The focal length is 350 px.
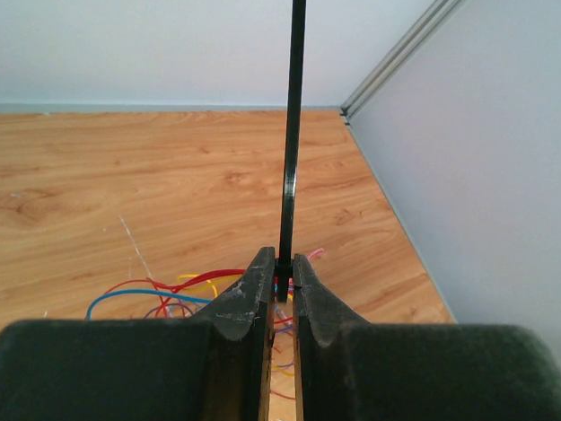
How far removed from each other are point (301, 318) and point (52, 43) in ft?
1.804

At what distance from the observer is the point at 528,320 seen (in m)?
0.684

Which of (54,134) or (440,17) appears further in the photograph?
(440,17)

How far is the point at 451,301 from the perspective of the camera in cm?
80.4

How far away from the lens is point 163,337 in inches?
1.29

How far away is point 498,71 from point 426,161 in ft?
0.729

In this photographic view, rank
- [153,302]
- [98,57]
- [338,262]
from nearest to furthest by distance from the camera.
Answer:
[153,302] < [98,57] < [338,262]

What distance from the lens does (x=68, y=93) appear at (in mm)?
547

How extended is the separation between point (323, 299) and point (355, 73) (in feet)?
2.705

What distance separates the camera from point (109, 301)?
0.444 m

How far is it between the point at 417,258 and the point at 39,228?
2.301ft

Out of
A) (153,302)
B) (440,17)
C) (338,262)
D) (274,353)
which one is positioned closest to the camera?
(274,353)

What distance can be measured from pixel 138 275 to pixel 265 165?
0.316 meters

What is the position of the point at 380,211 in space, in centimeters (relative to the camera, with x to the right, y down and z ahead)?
(22.4, 0.2, 78.7)

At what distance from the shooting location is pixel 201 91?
662 millimetres

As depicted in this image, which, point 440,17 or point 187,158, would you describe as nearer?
point 187,158

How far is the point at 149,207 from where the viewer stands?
20.83 inches

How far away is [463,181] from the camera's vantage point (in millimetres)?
741

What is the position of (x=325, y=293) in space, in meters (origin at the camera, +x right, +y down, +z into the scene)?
(0.012, 0.023, 0.096)

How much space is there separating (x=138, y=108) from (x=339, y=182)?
1.386 ft

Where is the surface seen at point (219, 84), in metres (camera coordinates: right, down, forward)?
(-0.115, -0.238, 0.667)

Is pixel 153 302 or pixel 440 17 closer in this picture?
pixel 153 302

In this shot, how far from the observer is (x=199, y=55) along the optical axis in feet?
1.909
